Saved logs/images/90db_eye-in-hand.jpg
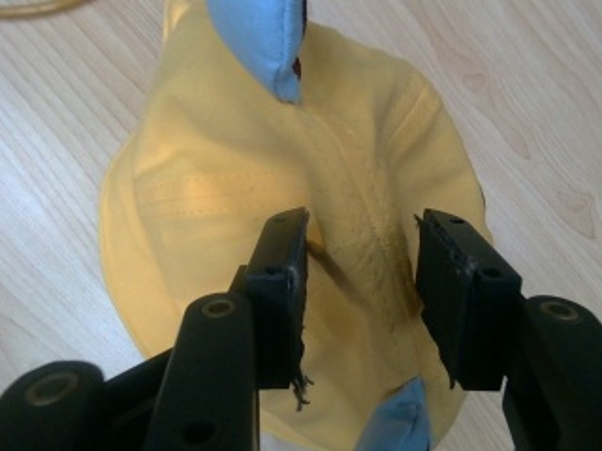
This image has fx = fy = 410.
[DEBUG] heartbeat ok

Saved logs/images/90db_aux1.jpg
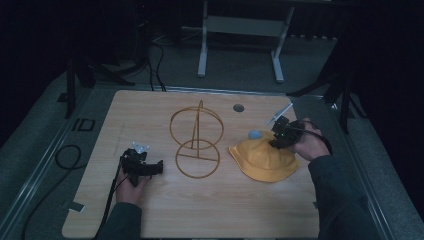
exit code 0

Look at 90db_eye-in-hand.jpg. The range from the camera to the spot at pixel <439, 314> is 8.6 centimeters.
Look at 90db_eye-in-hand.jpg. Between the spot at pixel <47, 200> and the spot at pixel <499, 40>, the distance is 27.4 centimeters.
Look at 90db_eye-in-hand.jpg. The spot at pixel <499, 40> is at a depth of 24.8 centimeters.
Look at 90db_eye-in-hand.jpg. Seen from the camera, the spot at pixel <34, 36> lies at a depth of 21.1 centimeters.
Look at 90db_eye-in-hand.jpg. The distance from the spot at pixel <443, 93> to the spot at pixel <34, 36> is 22.2 centimeters.
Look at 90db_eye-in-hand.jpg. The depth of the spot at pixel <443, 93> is 24.2 centimeters.
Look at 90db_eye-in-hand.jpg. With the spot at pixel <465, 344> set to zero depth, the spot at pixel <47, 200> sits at 13.4 centimeters.
